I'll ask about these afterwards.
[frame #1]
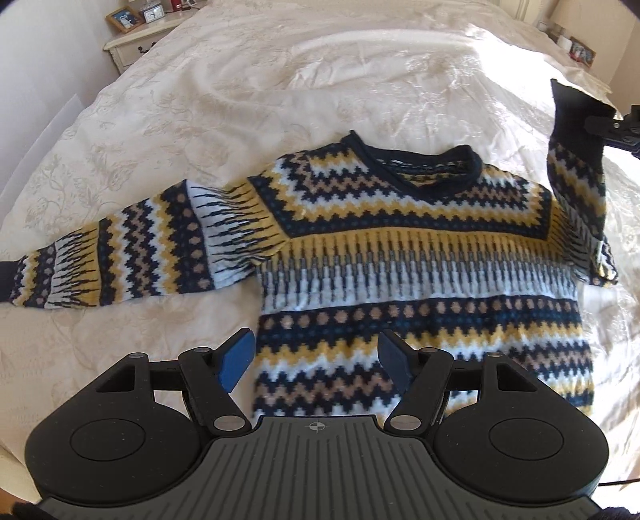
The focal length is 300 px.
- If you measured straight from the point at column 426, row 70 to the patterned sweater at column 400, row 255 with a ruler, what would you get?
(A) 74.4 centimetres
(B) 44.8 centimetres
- B
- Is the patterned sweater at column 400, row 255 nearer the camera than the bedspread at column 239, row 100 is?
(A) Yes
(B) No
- A
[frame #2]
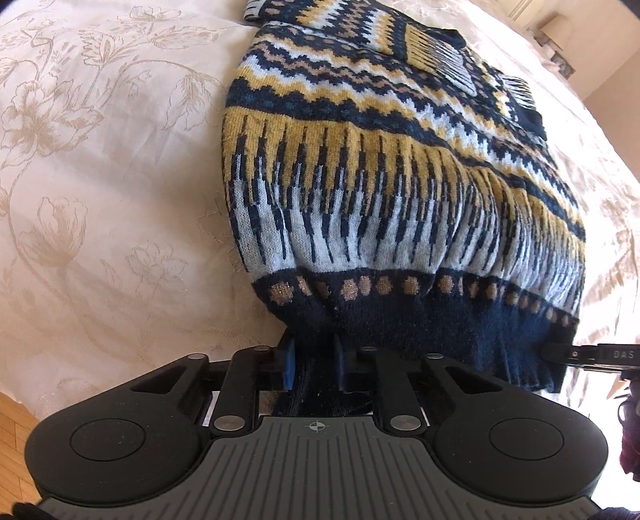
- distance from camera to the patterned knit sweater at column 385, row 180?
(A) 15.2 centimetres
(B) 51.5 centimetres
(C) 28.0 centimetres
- A
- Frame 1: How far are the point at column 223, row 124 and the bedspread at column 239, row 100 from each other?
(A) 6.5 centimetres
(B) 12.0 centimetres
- A
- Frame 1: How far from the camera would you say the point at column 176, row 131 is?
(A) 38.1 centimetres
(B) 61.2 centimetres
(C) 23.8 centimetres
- A
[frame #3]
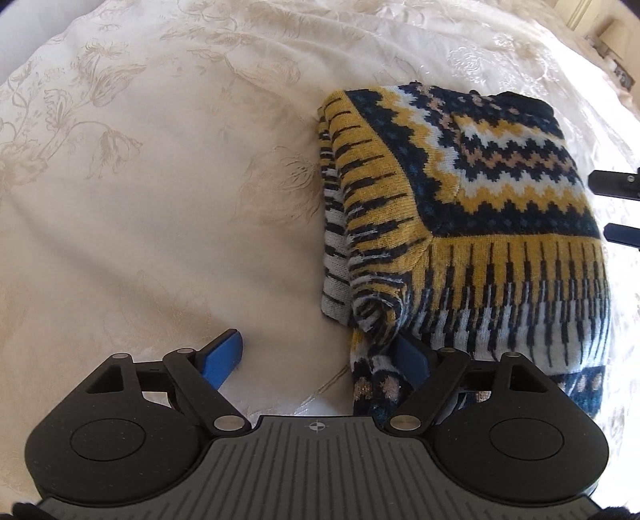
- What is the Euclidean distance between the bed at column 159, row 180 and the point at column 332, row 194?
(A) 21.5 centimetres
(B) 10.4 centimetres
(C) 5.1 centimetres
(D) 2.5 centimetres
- B
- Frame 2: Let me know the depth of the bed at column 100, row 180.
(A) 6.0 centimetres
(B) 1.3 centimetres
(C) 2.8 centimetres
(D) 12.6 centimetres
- D
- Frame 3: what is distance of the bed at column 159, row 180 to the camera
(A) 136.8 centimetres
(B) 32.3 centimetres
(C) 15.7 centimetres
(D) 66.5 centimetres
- C
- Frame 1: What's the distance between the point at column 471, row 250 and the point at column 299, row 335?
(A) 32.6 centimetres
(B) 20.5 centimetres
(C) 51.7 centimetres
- B
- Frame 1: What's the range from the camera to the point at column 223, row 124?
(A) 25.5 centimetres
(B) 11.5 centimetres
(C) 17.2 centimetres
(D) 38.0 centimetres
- D
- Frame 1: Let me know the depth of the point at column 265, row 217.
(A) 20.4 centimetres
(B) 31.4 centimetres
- B
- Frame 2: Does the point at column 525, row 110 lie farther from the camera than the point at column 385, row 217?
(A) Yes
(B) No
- A
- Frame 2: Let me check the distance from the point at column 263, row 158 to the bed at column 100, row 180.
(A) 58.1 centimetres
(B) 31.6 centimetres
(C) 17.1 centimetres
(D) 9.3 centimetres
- D
